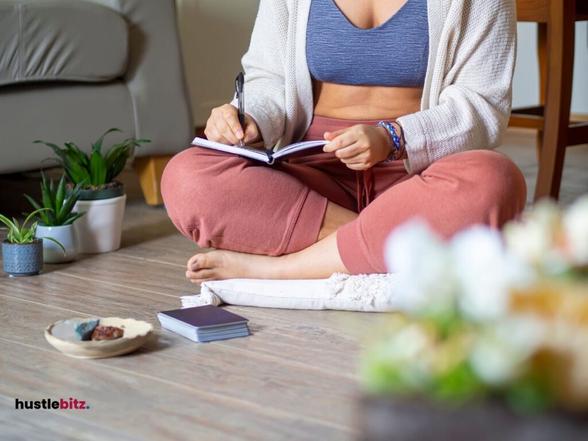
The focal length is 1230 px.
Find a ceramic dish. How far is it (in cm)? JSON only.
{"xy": [104, 346], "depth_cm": 190.7}
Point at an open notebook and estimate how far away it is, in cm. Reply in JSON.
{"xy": [266, 154], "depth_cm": 216.9}
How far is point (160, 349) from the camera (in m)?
1.976
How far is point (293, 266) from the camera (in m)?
2.240
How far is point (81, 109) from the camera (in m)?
2.920
